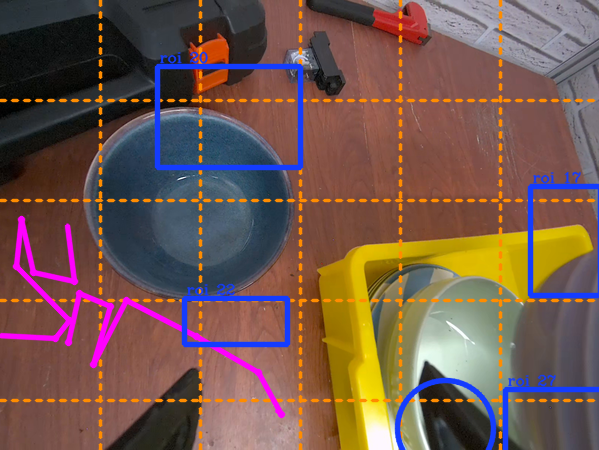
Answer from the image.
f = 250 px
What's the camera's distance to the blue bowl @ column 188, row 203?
Roughly 25.1 cm
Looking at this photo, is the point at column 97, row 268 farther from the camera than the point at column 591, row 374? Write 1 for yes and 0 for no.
1
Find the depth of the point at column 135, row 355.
Roughly 21.3 cm
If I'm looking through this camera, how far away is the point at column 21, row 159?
Roughly 22.1 cm
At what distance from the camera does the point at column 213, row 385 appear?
Roughly 22.5 cm
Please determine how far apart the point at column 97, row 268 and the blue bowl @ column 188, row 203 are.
Roughly 8.8 cm
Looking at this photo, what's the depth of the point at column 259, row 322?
Roughly 25.1 cm
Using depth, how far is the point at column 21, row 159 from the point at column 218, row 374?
Roughly 23.4 cm
